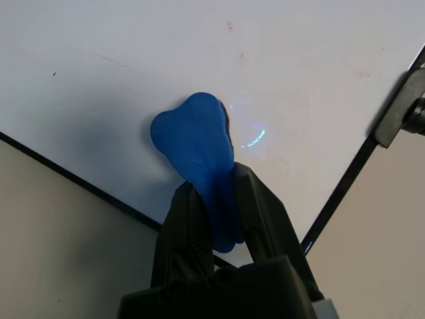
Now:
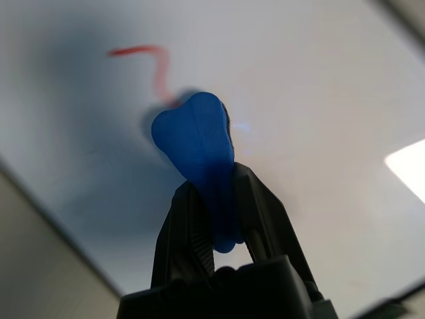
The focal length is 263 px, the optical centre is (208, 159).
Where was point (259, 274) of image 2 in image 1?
on the gripper
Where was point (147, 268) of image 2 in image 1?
hidden
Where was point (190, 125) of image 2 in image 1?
moved
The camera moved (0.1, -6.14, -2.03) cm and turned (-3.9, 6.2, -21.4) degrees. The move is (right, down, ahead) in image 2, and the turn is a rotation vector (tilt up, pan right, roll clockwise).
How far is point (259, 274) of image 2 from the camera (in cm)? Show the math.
In image 1: it moves with the camera, so can't triangulate
Estimated depth ≈ 6.4 cm
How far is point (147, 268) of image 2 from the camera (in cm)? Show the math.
In image 1: hidden, so can't triangulate
Estimated depth ≈ 17.2 cm
